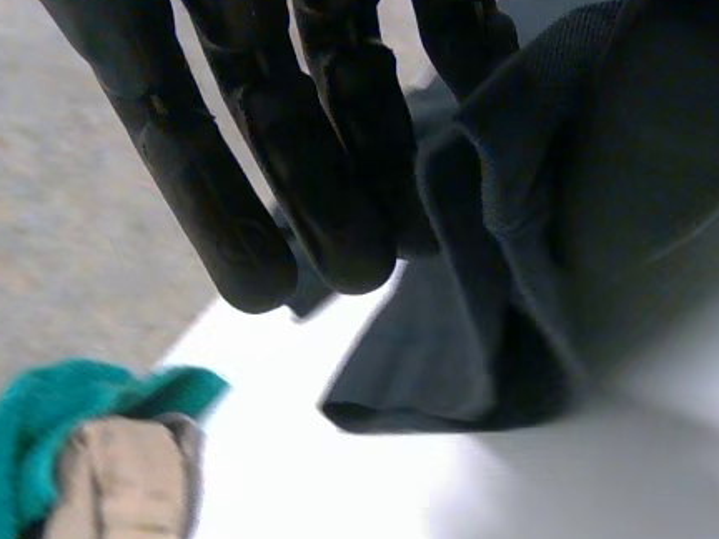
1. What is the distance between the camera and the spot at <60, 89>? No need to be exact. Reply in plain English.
The distance from the camera to the spot at <60, 89> is 61 centimeters.
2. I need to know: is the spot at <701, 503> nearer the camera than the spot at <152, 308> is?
yes
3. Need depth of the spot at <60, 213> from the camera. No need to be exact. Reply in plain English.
In camera coordinates, the spot at <60, 213> has a depth of 62 centimeters.
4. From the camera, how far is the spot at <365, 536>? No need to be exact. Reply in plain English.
The photo places the spot at <365, 536> at a depth of 28 centimeters.
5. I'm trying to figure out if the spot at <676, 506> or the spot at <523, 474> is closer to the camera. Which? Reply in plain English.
Of the spot at <676, 506> and the spot at <523, 474>, nearest the camera position is the spot at <676, 506>.
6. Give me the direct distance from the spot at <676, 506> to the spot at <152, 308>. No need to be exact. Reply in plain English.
The segment joining the spot at <676, 506> and the spot at <152, 308> has a length of 55 centimeters.
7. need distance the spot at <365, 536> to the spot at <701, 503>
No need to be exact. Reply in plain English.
A straight line from the spot at <365, 536> to the spot at <701, 503> would be 14 centimeters long.
